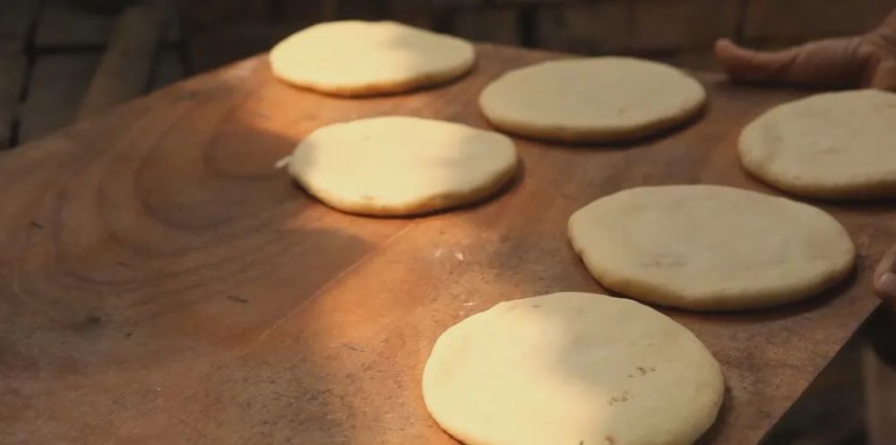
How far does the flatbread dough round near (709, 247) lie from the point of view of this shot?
0.761 m
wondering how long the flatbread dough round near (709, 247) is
0.140 m
